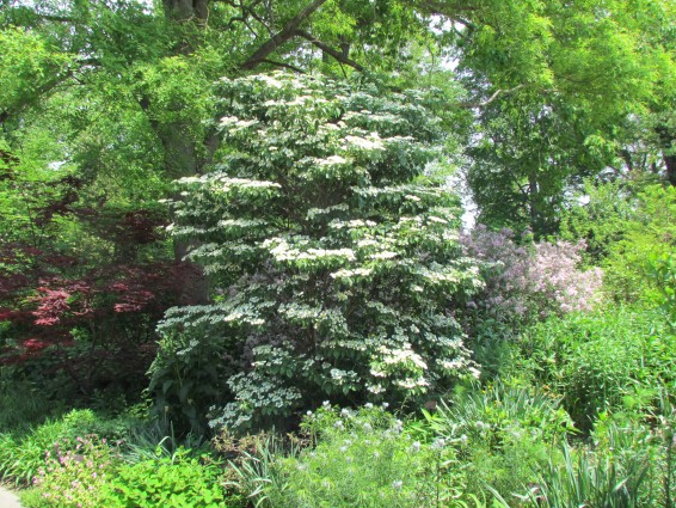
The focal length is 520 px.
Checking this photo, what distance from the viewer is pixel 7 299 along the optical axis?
240 inches

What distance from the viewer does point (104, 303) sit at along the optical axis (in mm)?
6201

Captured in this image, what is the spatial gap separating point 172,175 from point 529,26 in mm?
4752

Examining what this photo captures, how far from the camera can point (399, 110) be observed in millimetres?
5557

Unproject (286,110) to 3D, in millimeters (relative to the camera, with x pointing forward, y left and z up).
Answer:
(4809, 479, 1314)

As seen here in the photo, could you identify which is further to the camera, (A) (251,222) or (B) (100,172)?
(B) (100,172)

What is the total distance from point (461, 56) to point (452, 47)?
96 centimetres

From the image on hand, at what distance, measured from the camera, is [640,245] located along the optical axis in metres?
7.55

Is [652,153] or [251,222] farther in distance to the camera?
[652,153]

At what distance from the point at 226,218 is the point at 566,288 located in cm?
480

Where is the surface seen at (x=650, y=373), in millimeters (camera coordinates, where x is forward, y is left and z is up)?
(4855, -2869, -1099)

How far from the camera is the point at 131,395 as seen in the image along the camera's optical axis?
6.36m

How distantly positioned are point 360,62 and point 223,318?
24.0 feet

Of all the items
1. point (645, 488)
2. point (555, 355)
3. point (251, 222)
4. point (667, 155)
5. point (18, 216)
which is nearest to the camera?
point (645, 488)

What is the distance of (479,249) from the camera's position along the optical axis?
23.8 ft

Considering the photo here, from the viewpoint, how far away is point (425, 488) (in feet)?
10.3

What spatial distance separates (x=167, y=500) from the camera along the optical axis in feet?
11.3

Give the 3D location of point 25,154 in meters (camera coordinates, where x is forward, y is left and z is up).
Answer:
(12.32, 7.45, 2.36)

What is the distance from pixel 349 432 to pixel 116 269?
3.67 meters

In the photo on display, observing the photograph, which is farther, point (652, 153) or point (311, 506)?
point (652, 153)

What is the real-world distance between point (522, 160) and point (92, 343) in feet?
23.6

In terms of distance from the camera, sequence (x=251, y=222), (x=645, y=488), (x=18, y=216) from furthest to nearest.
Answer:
(x=18, y=216) → (x=251, y=222) → (x=645, y=488)

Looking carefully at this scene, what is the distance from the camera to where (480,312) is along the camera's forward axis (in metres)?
6.78
